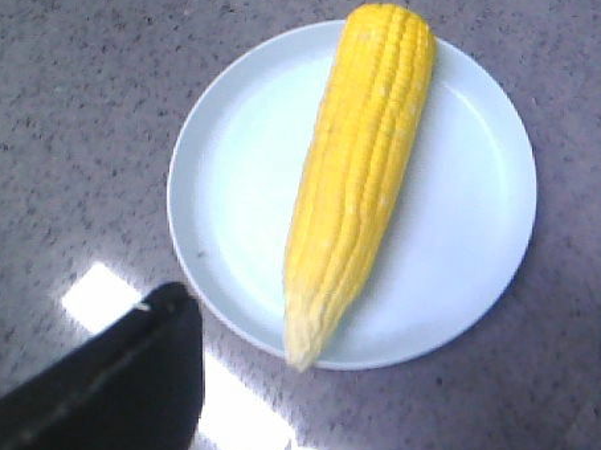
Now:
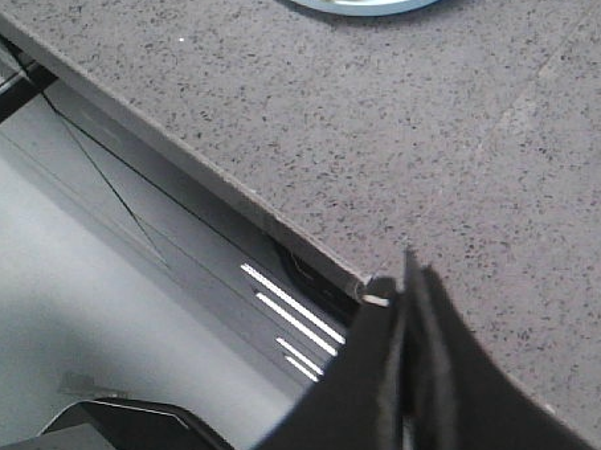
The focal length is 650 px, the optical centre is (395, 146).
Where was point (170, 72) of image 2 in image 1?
hidden
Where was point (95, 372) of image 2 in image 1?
hidden
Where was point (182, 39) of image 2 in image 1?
hidden
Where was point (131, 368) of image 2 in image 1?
hidden
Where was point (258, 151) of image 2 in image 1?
out of view
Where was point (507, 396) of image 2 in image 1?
on the gripper
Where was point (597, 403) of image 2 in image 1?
out of view
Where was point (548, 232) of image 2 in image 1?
out of view
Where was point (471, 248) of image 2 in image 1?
out of view
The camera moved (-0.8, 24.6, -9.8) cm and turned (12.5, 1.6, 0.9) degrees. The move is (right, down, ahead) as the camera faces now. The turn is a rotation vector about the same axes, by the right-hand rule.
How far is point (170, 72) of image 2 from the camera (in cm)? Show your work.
Same point in image 1: hidden, so can't triangulate
Estimated depth ≈ 36.8 cm
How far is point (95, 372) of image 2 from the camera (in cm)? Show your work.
Same point in image 1: hidden, so can't triangulate
Estimated depth ≈ 99.9 cm
